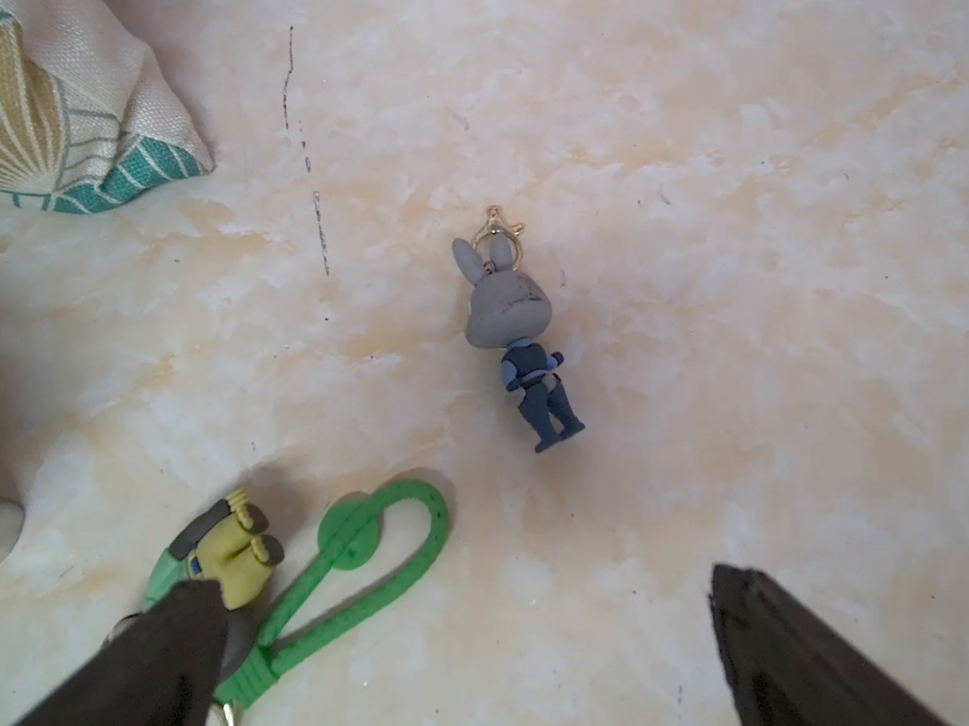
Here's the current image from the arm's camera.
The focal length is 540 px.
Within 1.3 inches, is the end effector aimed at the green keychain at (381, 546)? No
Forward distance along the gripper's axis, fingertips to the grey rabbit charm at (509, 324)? Estimated 4.6 inches.
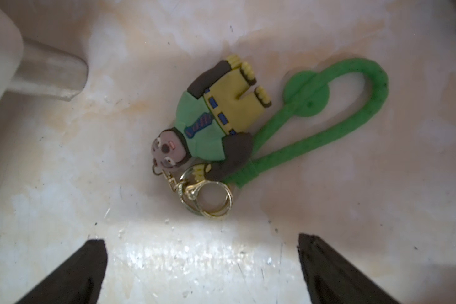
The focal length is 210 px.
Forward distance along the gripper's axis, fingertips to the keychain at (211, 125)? Estimated 1.1 inches.
